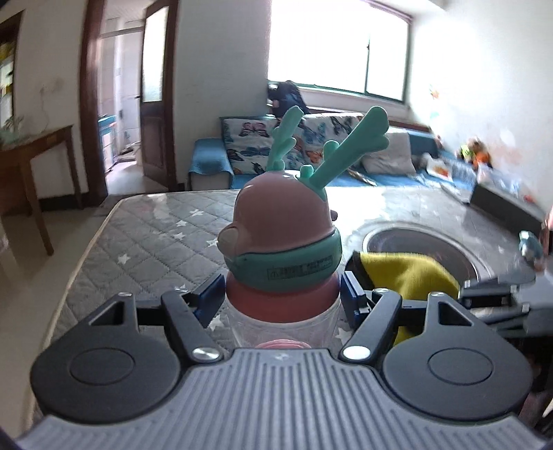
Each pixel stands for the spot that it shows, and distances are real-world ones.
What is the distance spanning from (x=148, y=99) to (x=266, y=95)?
1.314 meters

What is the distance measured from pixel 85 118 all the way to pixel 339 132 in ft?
7.186

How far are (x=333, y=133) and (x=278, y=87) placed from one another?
577 mm

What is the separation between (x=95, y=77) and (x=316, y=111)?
2201mm

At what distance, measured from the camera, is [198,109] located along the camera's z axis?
1856 millimetres

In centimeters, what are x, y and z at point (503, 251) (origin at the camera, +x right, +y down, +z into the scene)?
(47.8, 7.4, 40.4)

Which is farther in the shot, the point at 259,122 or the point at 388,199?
the point at 259,122

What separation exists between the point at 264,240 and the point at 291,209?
1.7 centimetres

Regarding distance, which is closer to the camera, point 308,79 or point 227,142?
point 227,142

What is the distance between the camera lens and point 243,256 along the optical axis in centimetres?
10.7

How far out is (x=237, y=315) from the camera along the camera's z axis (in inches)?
4.49

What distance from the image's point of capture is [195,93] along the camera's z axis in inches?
70.68

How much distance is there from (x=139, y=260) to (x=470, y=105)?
10.136ft

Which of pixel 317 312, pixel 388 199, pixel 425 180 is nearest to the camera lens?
pixel 317 312

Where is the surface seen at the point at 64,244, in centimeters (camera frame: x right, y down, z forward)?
(-159.2, 20.2, 137.7)

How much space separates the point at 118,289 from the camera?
27.4cm

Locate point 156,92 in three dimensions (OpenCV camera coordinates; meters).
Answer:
(-1.242, -1.214, 2.105)

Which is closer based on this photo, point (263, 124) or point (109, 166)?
point (263, 124)

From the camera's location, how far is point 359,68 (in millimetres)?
2737

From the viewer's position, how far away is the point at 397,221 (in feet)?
1.664

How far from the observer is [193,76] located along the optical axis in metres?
1.729

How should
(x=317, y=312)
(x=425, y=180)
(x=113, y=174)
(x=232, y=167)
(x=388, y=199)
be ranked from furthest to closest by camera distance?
(x=113, y=174) > (x=425, y=180) > (x=232, y=167) > (x=388, y=199) > (x=317, y=312)

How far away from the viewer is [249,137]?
1816 millimetres
